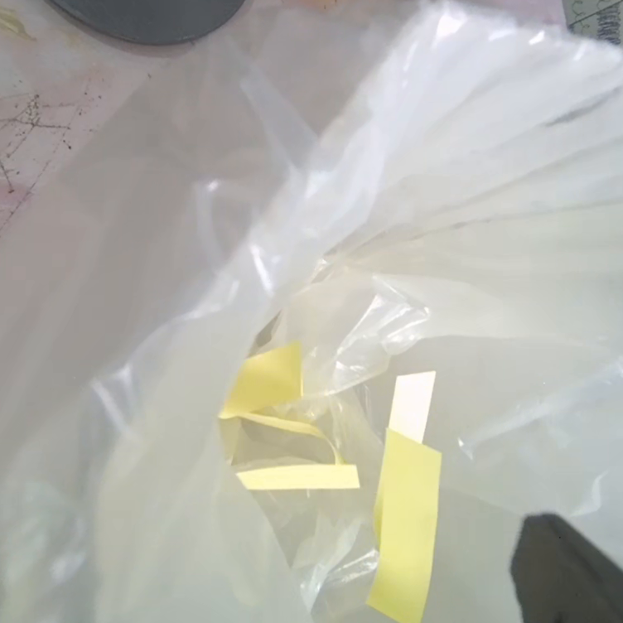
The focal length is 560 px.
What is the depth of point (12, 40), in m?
0.337
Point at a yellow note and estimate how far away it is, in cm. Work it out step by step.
Position in the image: (410, 469)
Edge pixels: (375, 528), (435, 534)
Span in the image = √((435 - 375)² + (534 - 528)²) = 60 px
Physical span ≈ 2.4 cm
Distance from the camera = focal length · physical span / span in the image = 560 · 2.4 / 60 = 22.4 cm
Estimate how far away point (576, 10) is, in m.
0.738
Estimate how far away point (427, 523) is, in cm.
23.4
